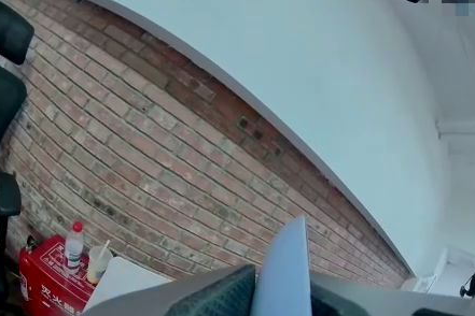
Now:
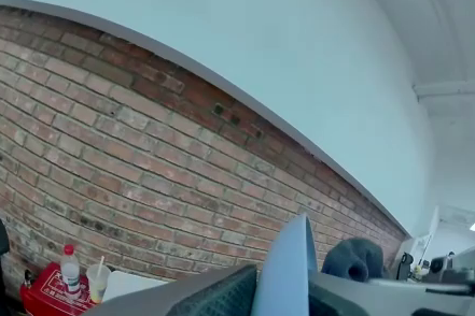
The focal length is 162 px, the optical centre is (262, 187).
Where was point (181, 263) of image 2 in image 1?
[181, 263]
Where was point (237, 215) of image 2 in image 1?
[244, 226]
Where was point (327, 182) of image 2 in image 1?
[338, 208]
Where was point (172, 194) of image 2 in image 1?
[187, 195]
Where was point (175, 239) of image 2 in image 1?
[180, 238]
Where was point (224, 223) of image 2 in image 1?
[230, 231]
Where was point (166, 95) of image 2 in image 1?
[197, 101]
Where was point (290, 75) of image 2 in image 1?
[316, 100]
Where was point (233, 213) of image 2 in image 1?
[240, 223]
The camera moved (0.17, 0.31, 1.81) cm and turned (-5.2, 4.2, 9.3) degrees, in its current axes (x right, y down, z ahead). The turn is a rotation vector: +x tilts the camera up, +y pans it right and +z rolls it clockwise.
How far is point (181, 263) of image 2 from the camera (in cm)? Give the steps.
Match in image 1: (181, 263)
Lens distortion: too large to triangulate
Depth ≈ 63.1 cm
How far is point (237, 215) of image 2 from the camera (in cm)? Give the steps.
Match in image 1: (244, 226)
Lens distortion: small
Without the rotation = (244, 226) rotated by (5.2, -4.2, -9.3) degrees = (238, 214)
Disparity in x = 238 - 237 = 1 px, too small to triangulate
Depth ≈ 71.6 cm
